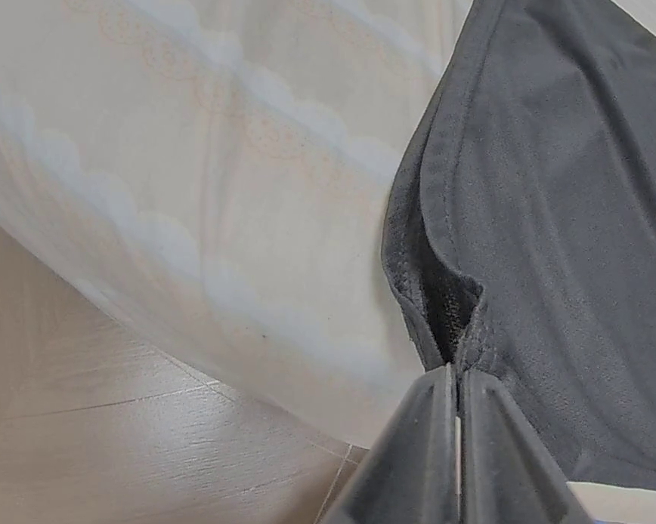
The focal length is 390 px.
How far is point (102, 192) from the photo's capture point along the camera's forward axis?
0.146 metres

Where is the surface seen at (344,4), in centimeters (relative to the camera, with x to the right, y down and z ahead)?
(0.1, -13.4, 18.2)

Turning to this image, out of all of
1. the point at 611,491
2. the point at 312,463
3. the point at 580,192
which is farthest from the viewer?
the point at 312,463

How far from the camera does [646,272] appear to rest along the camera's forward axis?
7.00 inches

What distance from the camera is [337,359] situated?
15.1 centimetres

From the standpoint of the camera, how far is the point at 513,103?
0.596 ft

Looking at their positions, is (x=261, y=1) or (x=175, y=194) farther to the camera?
(x=261, y=1)

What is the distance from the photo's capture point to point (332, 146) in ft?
0.526

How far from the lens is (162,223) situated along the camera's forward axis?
0.146 m

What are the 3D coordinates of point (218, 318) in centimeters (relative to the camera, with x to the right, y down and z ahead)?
(-4.1, 2.2, 15.5)

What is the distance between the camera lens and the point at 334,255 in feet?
0.497

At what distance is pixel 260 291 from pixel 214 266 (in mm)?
19

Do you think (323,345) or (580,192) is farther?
(580,192)

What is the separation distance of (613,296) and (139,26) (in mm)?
261

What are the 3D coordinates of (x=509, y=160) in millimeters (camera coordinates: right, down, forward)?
(86, -48, 170)

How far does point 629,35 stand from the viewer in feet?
0.820

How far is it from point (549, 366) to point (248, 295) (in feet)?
0.402

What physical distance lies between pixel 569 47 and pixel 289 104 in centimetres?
21.3

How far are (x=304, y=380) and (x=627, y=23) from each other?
1.347 ft

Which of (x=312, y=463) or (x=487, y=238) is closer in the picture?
(x=487, y=238)

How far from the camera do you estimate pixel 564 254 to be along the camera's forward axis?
0.541 feet

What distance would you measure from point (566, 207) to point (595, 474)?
5.20 inches

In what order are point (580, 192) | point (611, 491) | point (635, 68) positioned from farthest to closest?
point (635, 68) → point (580, 192) → point (611, 491)
